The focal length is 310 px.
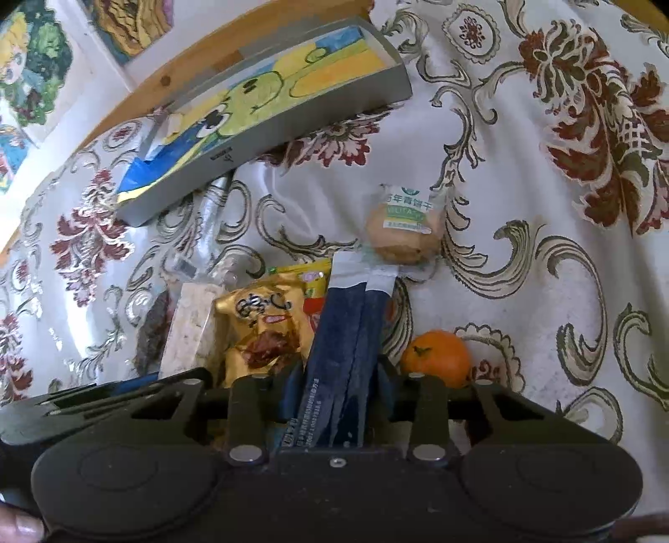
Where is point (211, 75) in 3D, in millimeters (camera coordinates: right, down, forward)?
(-211, -353, 399)

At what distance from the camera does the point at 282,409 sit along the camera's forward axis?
9.4cm

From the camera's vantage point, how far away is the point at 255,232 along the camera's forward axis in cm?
24.3

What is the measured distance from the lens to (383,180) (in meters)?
0.220

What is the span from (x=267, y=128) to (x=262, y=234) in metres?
0.098

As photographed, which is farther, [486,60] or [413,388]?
[486,60]

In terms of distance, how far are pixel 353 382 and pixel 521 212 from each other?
0.473 feet

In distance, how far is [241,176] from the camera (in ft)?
0.876

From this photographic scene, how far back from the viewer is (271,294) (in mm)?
211

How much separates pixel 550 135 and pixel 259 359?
0.240 m

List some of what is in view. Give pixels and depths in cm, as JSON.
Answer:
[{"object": "orange", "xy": [437, 357], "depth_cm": 14.2}, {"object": "gold snack bag", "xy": [264, 326], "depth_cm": 19.6}, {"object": "dark blue packet", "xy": [347, 347], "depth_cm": 14.0}]

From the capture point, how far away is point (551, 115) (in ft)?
0.507

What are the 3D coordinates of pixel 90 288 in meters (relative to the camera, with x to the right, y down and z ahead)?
(-0.308, 0.000, 0.298)

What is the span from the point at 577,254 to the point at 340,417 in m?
0.137

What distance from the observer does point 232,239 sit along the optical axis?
0.244m

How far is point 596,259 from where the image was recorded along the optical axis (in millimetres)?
122

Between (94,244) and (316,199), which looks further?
(94,244)

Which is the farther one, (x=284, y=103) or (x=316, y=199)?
(x=284, y=103)
